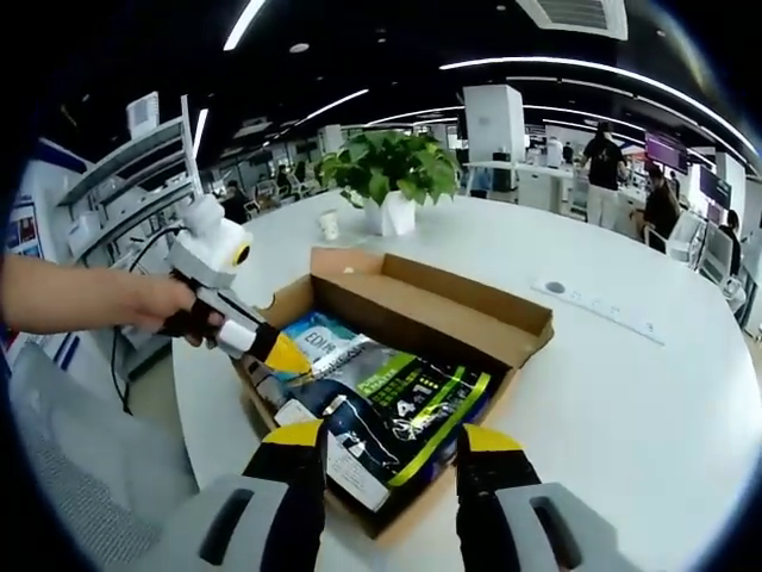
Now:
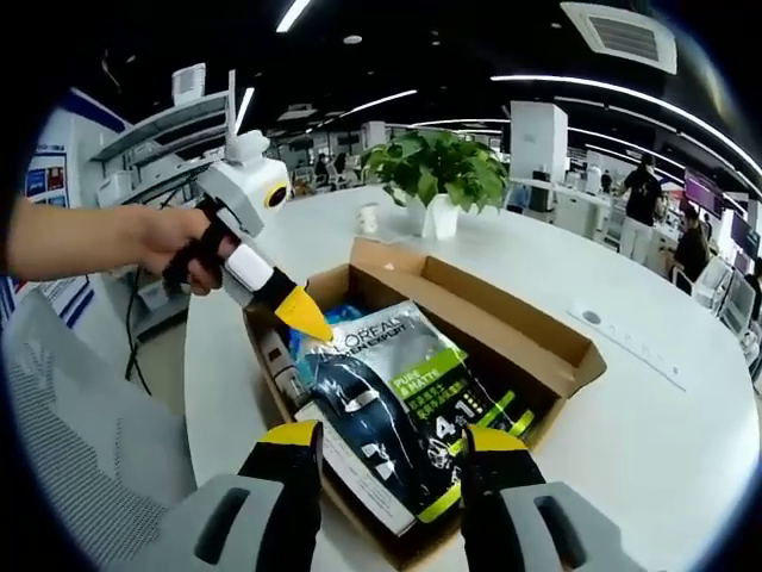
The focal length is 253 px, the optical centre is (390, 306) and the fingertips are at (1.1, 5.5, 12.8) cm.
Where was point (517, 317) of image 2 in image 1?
[475, 298]
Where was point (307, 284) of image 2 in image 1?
[274, 299]
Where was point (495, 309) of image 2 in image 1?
[454, 294]
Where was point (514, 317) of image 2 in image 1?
[473, 299]
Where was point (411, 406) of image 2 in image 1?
[374, 399]
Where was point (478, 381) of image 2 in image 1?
[433, 366]
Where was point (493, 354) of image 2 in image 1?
[449, 339]
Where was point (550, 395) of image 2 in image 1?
[503, 366]
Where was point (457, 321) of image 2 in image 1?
[415, 313]
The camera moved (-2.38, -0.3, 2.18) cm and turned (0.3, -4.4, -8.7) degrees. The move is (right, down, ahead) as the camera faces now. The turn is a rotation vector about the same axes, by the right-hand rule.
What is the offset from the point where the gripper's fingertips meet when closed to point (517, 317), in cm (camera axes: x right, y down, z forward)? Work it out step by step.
Same point in image 1: (475, 298)
Lens distortion: too large to triangulate
Depth by eye ≈ 30.6 cm
Right of the camera ≈ 16.8 cm
Down from the camera ≈ 1.4 cm
Offset = (right, down, depth) − fingertips = (16.8, 1.4, 30.6) − (1.1, 5.5, 12.8) = (15.7, -4.1, 17.8) cm
Would closing now pinch that exact spot? no
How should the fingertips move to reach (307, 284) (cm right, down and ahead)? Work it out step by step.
Same point in image 1: (274, 299)
Lens distortion: small
Corrected for the turn = (274, 299) rotated by (-0.3, 4.4, 8.7) degrees = (299, 285)
Parallax in x = 299 − 307 = -8 px, too small to triangulate
Depth by eye ≈ 30.3 cm
Right of the camera ≈ -10.4 cm
Down from the camera ≈ -2.8 cm
Offset = (right, down, depth) − fingertips = (-10.4, -2.8, 30.3) − (1.1, 5.5, 12.8) = (-11.5, -8.3, 17.5) cm
Would closing now pinch that exact spot? no
